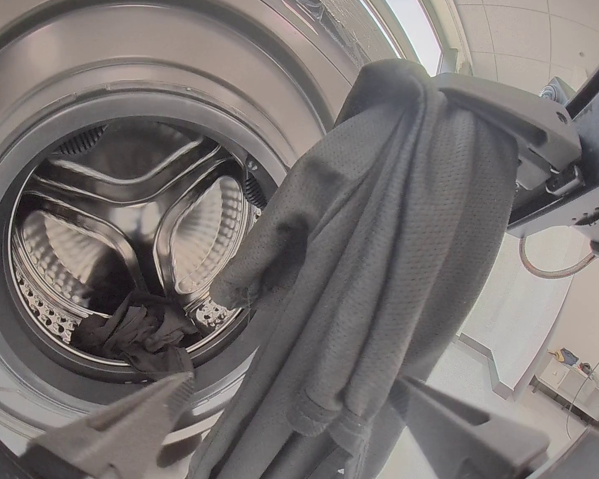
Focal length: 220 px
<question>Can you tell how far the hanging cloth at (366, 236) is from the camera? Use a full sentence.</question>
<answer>In camera coordinates, the hanging cloth at (366, 236) has a depth of 2.5 inches.</answer>
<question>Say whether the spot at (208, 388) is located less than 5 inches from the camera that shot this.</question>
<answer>no</answer>
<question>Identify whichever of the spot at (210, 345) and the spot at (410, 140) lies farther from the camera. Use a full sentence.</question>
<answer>Between the spot at (210, 345) and the spot at (410, 140), the one lying at greater depth is the spot at (210, 345).</answer>
